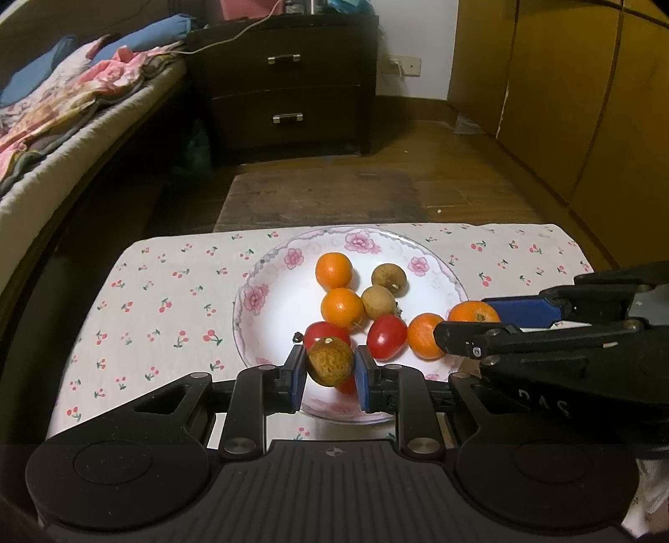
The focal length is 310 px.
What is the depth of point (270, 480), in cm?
5.0
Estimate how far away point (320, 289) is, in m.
0.28
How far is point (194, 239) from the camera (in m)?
0.33
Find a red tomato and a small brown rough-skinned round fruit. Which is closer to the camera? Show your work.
Red tomato: pixel (386, 338), depth ≈ 22.1 cm
Small brown rough-skinned round fruit: pixel (330, 357), depth ≈ 14.5 cm
Compare the depths: 14.5 < 22.1
Answer: small brown rough-skinned round fruit
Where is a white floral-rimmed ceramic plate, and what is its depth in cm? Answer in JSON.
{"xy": [277, 302], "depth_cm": 26.3}
